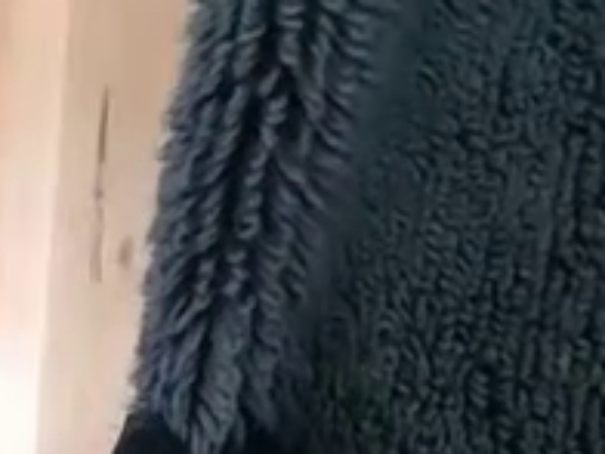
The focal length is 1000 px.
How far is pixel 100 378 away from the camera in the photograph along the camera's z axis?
0.215 meters

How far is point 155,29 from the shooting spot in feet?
0.675

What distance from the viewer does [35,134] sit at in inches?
8.79

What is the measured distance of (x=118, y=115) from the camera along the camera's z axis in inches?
8.34

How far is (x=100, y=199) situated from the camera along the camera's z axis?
0.215m
